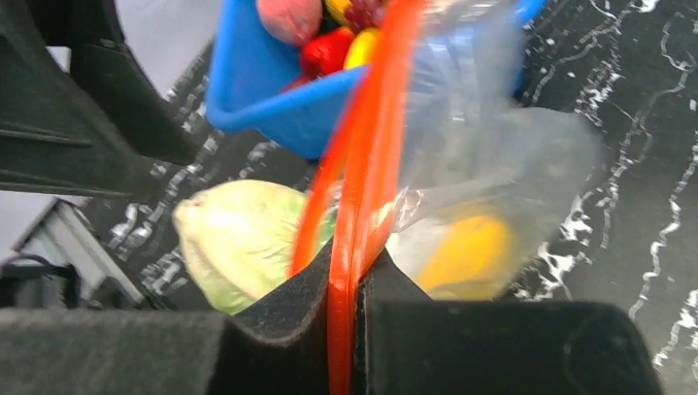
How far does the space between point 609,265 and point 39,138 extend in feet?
1.18

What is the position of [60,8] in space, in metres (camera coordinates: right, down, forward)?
(-0.152, -0.100, 0.240)

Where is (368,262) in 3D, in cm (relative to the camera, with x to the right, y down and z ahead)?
(0.5, 1.6, 10.9)

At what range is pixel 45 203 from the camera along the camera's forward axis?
2.278 feet

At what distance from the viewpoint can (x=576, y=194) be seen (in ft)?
1.17

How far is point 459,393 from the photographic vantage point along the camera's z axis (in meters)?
0.03

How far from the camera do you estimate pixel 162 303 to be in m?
0.52

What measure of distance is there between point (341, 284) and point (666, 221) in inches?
12.89

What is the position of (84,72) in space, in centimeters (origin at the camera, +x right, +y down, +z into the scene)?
(-15.0, -7.1, 26.0)

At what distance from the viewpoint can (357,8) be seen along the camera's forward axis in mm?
478

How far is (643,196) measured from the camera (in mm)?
333

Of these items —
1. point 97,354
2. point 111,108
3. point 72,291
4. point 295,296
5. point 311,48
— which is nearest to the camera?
point 97,354

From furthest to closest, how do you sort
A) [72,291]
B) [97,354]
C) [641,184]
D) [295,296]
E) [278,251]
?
[72,291] → [641,184] → [278,251] → [295,296] → [97,354]

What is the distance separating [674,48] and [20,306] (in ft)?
2.01

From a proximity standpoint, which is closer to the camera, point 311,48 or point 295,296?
point 295,296

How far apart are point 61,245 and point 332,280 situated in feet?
2.24

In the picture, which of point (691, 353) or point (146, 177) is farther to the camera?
point (691, 353)

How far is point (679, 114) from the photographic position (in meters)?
0.35

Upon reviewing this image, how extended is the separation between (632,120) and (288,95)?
11.48 inches

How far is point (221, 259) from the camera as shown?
0.971 ft

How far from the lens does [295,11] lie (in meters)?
0.49

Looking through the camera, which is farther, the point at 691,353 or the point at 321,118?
the point at 321,118

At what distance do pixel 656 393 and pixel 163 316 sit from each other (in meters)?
0.04
